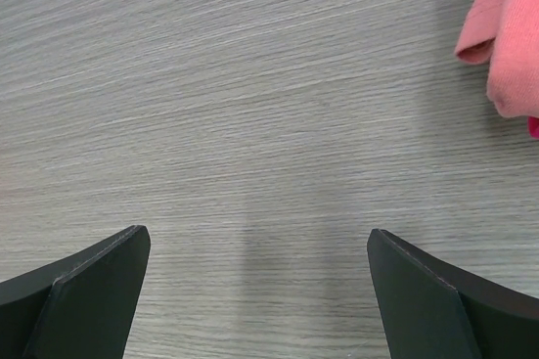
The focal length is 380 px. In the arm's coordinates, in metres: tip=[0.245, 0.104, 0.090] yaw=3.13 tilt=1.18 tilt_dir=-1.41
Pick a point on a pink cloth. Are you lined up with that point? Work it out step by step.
Pink cloth: at (522, 7)
Where the gripper would land if it went straight down: (308, 258)
Error right in the picture ≈ 0.097 m
Error up in the picture ≈ 0.069 m
Picture right, in the arm's axes = (cos(yaw), sin(yaw)) = (cos(3.13), sin(3.13)) = (-1.000, 0.012)
Picture up, in the arm's axes = (-sin(yaw), cos(yaw)) = (-0.012, -1.000)
Move = error right × picture right + error up × picture up = 0.097 × (-1.000, 0.012) + 0.069 × (-0.012, -1.000) = (-0.098, -0.068) m
New position = tip + move = (0.245, 0.104) + (-0.098, -0.068) = (0.147, 0.036) m
Distance to move = √((-0.098)² + (-0.068)²) = 0.119 m
Lined up (within 0.02 m)? 0.119 ≥ 0.02, so no
